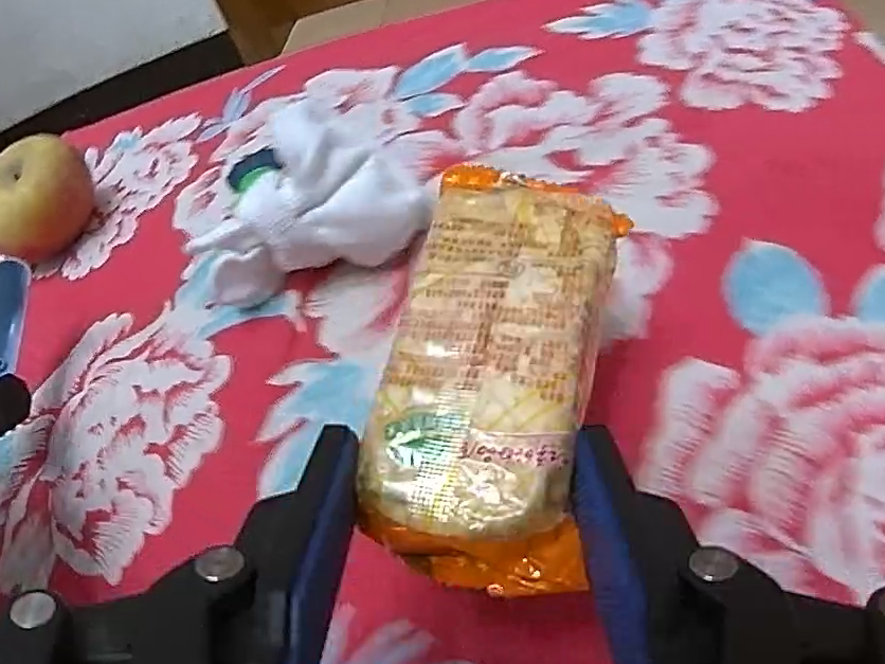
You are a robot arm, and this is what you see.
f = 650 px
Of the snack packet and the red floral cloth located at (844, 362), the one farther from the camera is the red floral cloth.
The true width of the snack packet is 4 cm.
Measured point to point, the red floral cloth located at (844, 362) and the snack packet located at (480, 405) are 12 cm apart.
